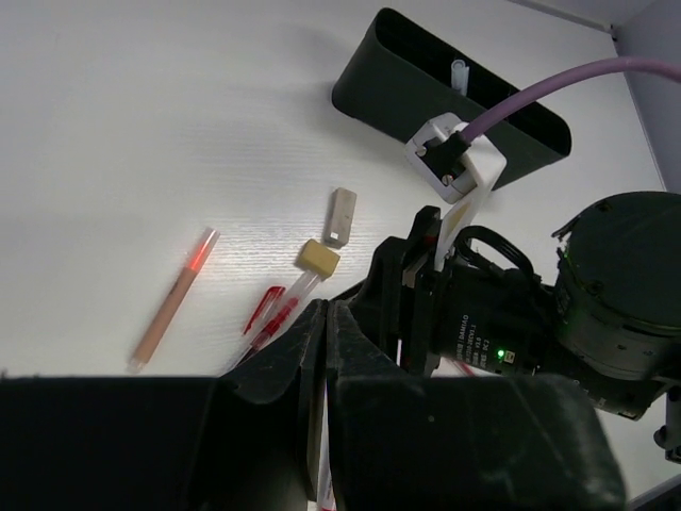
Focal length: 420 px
pixel x=40, y=360 vs pixel x=388, y=407 nearer	pixel x=388, y=407
nearer of pixel x=654, y=89 and pixel x=234, y=39	pixel x=234, y=39
pixel x=159, y=182–pixel x=661, y=148 distance	834 mm
depth reading for pixel x=518, y=203	517 mm
depth at pixel x=661, y=148	737 mm
distance camera to pixel x=159, y=182	335 mm
